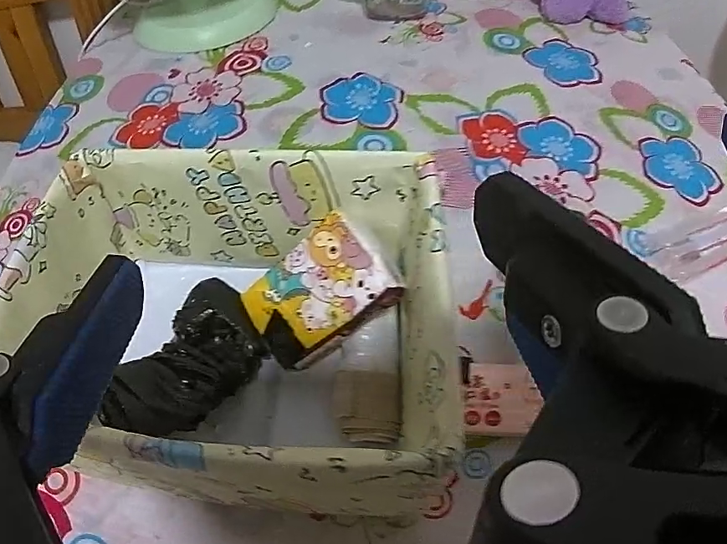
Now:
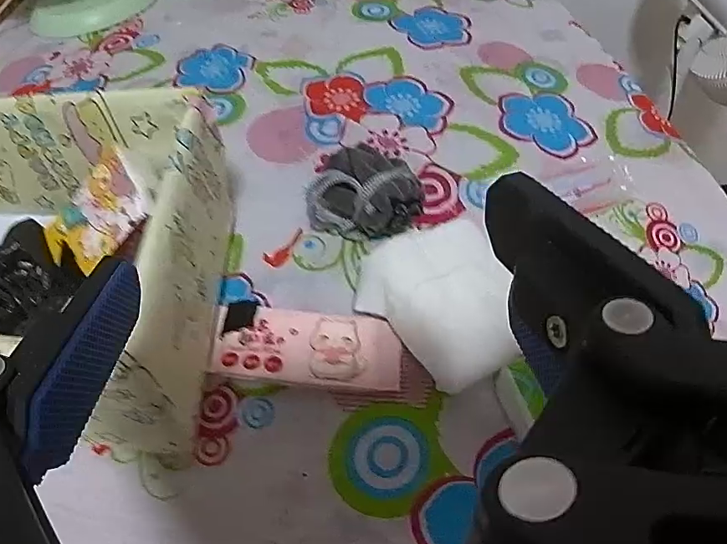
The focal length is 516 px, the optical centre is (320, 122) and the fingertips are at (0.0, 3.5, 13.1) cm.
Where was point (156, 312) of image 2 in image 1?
[427, 391]
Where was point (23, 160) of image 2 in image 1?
[207, 216]
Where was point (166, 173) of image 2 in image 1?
[424, 250]
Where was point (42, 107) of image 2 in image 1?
[243, 164]
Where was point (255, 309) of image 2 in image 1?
[468, 366]
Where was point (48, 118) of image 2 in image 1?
[249, 175]
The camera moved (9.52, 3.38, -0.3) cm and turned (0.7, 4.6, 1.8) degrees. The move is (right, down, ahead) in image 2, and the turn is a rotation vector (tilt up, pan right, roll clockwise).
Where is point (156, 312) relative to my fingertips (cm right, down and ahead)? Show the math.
Same point in image 1: (427, 391)
Lens distortion: too large to triangulate
Depth by eye ≈ 16.3 cm
Right of the camera ≈ -5.7 cm
Down from the camera ≈ 6.5 cm
Offset = (right, down, depth) - fingertips = (-5.7, 6.5, 16.3) - (0.0, 3.5, 13.1) = (-5.7, 3.0, 3.2) cm
Between the fingers? no
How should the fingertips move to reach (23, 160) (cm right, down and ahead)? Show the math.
Same point in image 1: (207, 216)
Lens distortion: too large to triangulate
Depth by eye ≈ 27.0 cm
Right of the camera ≈ -17.7 cm
Down from the camera ≈ 2.2 cm
Offset = (right, down, depth) - fingertips = (-17.7, 2.2, 27.0) - (0.0, 3.5, 13.1) = (-17.7, -1.3, 13.9) cm
Between the fingers? no
